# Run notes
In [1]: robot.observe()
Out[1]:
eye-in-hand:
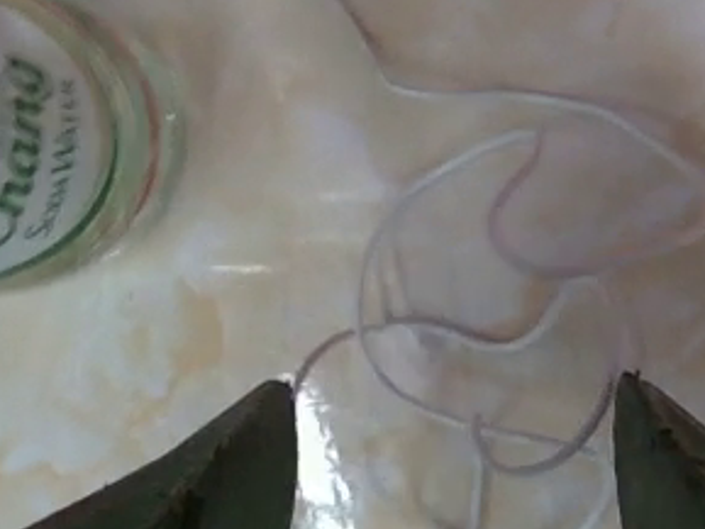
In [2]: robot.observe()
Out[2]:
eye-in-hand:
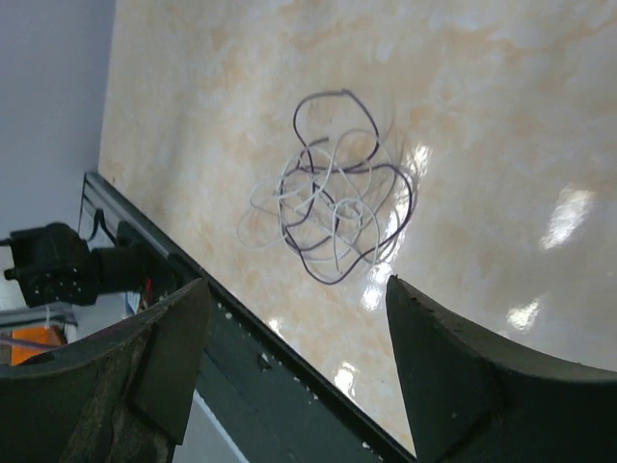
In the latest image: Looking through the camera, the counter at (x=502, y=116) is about 0.206 metres away.
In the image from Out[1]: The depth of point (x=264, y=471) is 0.124 metres.
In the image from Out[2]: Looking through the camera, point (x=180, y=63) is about 0.451 metres away.
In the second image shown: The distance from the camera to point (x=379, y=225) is 0.264 metres.
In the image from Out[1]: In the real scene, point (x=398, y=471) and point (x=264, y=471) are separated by 0.076 metres, point to point.
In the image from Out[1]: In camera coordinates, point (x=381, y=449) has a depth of 0.197 metres.
